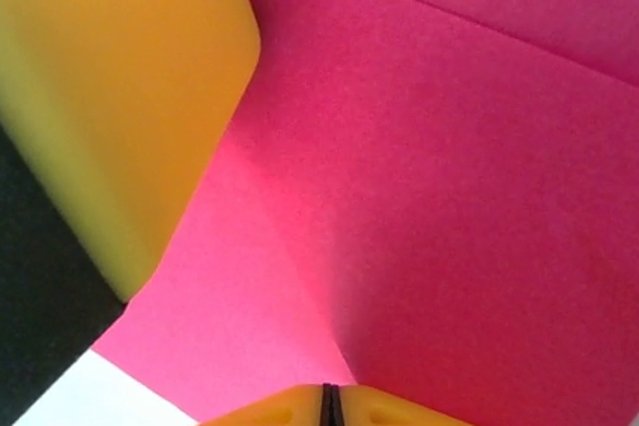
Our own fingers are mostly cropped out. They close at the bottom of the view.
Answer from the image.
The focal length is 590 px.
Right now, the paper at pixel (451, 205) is 41 millimetres from the gripper tips.
